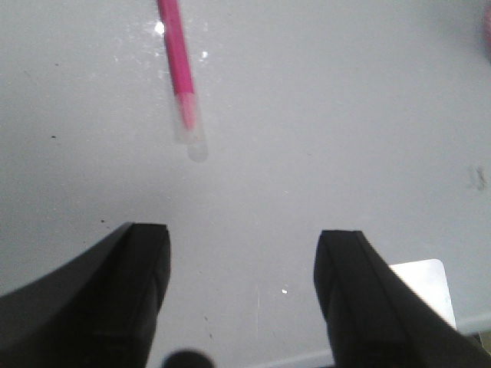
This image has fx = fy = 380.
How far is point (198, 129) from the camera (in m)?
0.284
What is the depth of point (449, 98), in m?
0.291
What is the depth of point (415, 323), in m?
0.074
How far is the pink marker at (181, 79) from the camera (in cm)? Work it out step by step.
Real size ≈ 1.5 cm
Edges: (172, 81), (192, 78)
Apparent size = √((192 - 172)² + (81 - 78)²) = 20 px
Depth = focal length · real size / apparent size = 380 · 1.5 / 20 = 28.5 cm
